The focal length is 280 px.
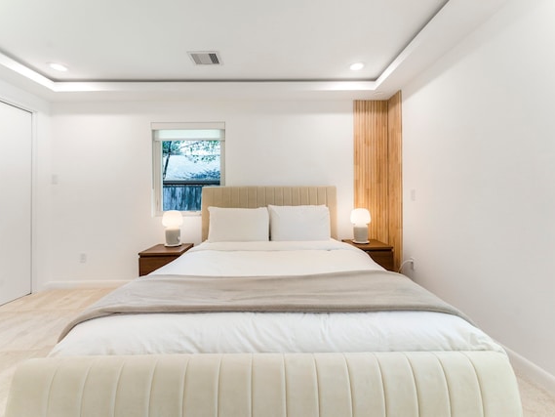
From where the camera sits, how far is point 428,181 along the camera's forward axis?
9.08 ft

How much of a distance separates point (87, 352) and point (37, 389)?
18 cm

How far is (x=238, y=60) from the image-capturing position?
8.90ft

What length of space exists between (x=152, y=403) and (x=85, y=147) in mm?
3411

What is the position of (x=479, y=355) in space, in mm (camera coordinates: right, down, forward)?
(796, 582, 1126)

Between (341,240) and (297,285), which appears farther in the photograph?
(341,240)

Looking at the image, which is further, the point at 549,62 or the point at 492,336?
the point at 492,336

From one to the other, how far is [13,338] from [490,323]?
3.62m

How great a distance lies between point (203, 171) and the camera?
3.64 m

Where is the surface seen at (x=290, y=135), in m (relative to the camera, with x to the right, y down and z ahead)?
(0.15, -0.91, 3.51)

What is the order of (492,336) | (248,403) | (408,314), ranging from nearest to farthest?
(248,403) < (408,314) < (492,336)

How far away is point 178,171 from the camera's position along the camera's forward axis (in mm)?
3656

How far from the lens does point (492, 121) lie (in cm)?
200

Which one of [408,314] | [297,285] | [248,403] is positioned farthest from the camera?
[297,285]

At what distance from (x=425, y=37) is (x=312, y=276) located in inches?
80.7

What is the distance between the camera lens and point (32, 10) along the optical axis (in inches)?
76.5

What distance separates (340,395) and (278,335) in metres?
0.31

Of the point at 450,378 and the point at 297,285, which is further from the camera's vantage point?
the point at 297,285

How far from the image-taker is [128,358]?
42.5 inches

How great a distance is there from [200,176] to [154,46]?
5.15ft

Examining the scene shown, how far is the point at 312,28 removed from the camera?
7.30ft

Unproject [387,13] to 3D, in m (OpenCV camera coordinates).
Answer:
(0.80, -1.42, 2.06)

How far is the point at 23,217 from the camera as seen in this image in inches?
124
